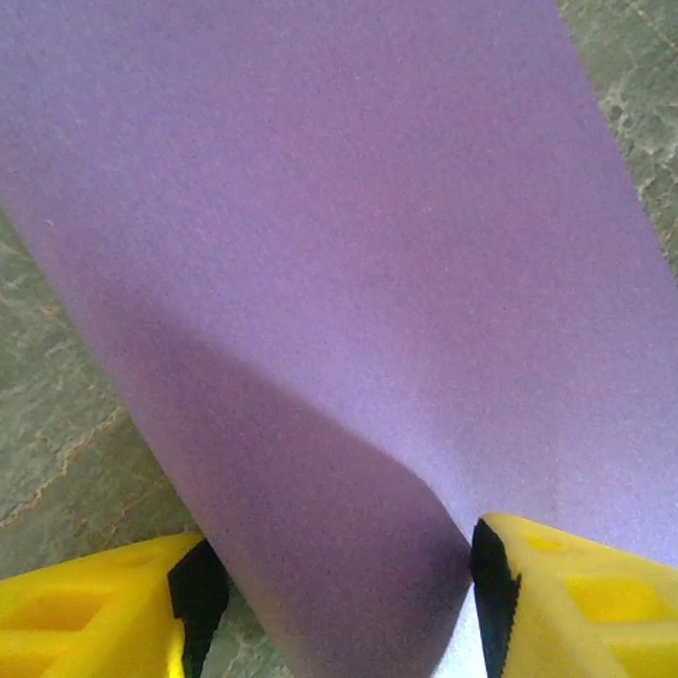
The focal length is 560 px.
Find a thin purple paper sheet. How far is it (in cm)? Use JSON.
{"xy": [343, 239], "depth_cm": 8.8}
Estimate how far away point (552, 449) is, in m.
0.097
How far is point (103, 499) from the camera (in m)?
0.089
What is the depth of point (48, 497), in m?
0.088
